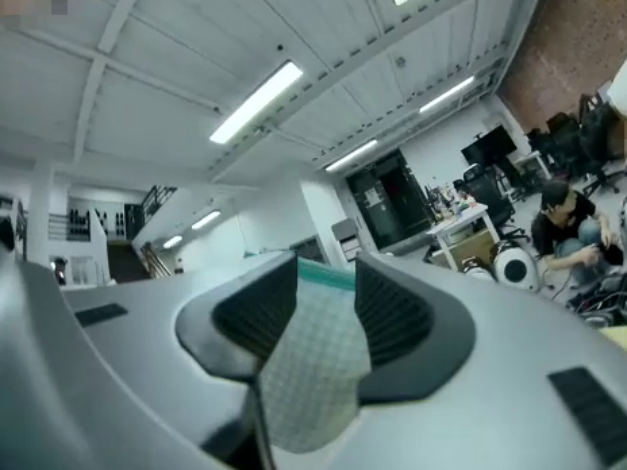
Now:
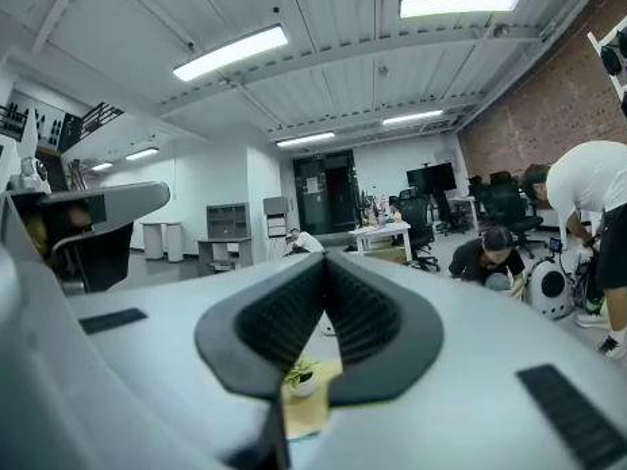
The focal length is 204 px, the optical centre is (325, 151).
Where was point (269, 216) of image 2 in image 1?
[342, 241]
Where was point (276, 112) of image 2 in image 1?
[315, 140]
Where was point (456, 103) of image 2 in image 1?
[483, 63]
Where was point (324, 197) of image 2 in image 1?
[388, 205]
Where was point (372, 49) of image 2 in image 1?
[382, 46]
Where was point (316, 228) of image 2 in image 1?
[391, 238]
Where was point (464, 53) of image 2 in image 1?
[470, 12]
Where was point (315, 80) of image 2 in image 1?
[340, 97]
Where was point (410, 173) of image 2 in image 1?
[465, 151]
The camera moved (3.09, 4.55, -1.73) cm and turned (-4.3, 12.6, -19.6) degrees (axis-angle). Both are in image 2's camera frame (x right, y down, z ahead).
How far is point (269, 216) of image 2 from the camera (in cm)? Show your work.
Match in image 1: (342, 241)
Lens distortion: small
With the camera's turn undone = (342, 241) rotated by (4.3, -12.6, 19.6) degrees = (269, 218)
Shift in y = 218 − 216 = 2 px, too small to triangulate
Depth by eye ≈ 344.3 cm
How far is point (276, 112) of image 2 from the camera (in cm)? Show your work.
Match in image 1: (315, 140)
Lens distortion: small
With the camera's turn undone = (315, 140) rotated by (4.3, -12.6, 19.6) degrees = (277, 113)
Shift in x = 277 − 276 = 1 px, too small to triangulate
Depth by eye ≈ 376.5 cm
